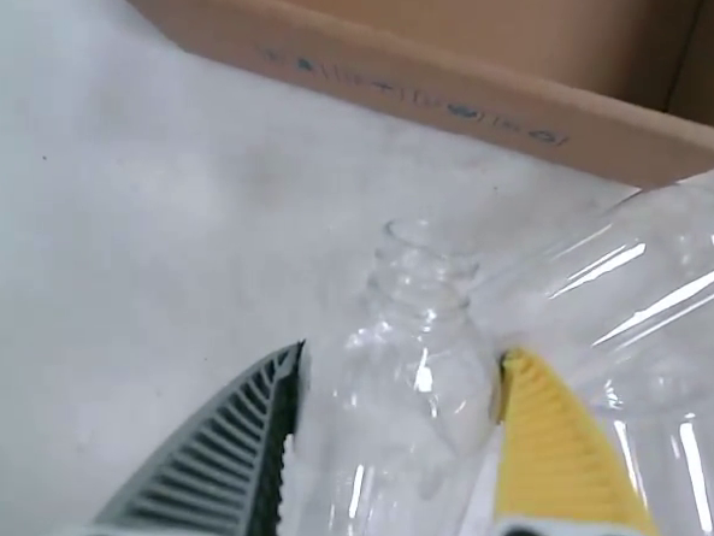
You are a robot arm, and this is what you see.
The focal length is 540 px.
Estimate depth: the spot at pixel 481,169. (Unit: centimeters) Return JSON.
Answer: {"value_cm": 17.1}
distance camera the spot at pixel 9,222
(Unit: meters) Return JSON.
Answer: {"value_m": 0.190}
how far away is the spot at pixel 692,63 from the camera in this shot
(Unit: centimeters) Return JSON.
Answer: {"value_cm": 16.0}
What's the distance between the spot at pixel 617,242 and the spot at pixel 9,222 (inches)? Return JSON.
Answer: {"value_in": 8.0}
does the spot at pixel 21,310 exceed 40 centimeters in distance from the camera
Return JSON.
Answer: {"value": false}
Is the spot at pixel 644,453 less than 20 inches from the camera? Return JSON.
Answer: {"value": true}
